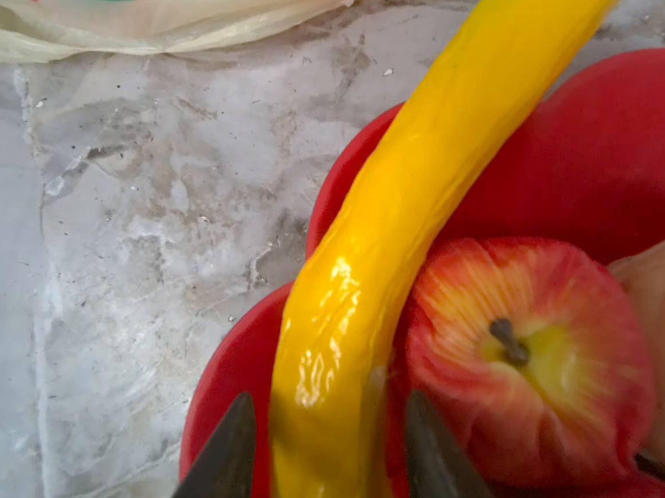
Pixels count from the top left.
[request] How wide is the red apple at x=529, y=363, so I know how far to open the claw? A rough figure will do. Use a full sentence.
[reply] The red apple at x=529, y=363 is approximately 6 centimetres in width.
[request] Camera distance of the red apple at x=529, y=363? A rough figure will do. Use a full sentence.
[reply] The camera sees the red apple at x=529, y=363 at a depth of 9 centimetres.
